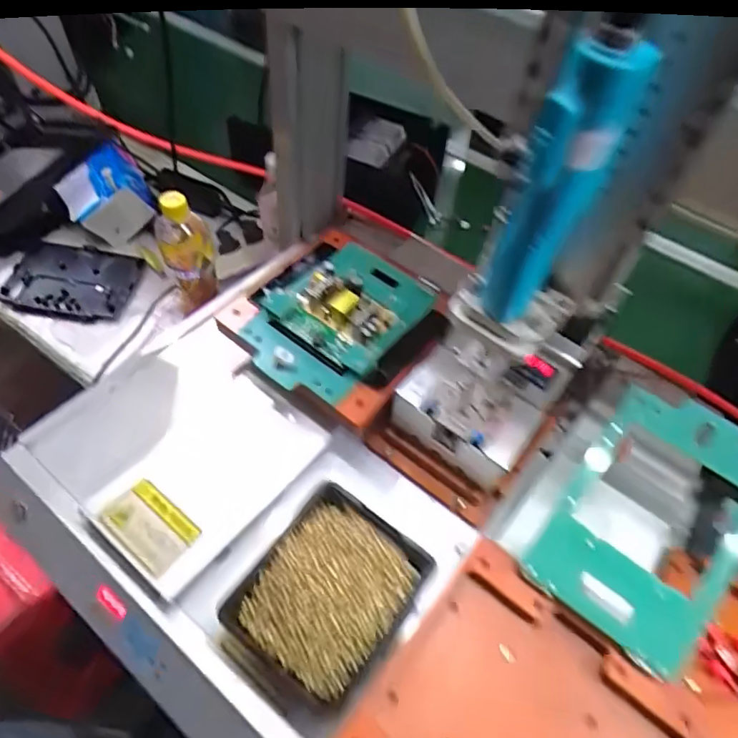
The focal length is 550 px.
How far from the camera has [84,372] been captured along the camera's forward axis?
75.7cm

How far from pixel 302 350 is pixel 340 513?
6.59 inches

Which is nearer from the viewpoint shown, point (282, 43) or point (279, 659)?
point (279, 659)

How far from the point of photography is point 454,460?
0.515 m

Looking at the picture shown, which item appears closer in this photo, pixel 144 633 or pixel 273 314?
pixel 144 633

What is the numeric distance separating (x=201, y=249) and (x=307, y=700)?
528 millimetres

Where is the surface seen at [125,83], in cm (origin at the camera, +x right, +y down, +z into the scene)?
(-53.5, -62.8, 120.5)

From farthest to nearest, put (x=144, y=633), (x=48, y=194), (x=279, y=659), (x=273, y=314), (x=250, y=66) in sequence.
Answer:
(x=250, y=66)
(x=48, y=194)
(x=273, y=314)
(x=144, y=633)
(x=279, y=659)

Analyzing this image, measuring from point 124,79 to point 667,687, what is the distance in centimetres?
140.5

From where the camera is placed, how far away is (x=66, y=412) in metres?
0.709

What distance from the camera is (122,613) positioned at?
47.0cm

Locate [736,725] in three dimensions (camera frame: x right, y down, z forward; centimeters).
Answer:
(29.6, 28.7, 44.1)

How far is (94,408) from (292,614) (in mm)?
438

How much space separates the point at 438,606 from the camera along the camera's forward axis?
0.437 metres

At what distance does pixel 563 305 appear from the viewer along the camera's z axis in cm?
37.2

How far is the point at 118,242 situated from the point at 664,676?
0.911 m

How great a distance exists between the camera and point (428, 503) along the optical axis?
1.745 feet

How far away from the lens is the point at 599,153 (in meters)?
0.259

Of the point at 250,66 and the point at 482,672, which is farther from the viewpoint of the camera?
the point at 250,66

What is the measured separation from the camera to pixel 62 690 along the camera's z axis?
1053mm

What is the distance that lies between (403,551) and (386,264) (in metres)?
0.324

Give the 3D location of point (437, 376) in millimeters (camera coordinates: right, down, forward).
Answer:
(64, 7, 516)

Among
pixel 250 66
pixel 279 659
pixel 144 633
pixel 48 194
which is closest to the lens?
pixel 279 659
